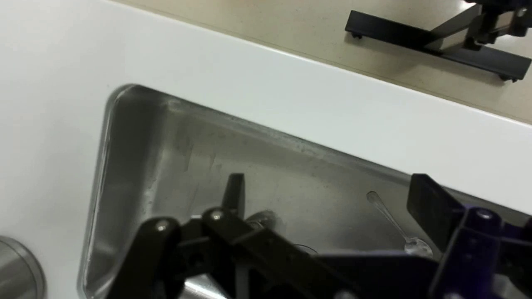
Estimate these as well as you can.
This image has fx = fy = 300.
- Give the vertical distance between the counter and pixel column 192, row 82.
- ~0.0 cm.
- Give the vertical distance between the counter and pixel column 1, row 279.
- ~5.6 cm.
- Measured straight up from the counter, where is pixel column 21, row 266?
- ~2.4 cm.
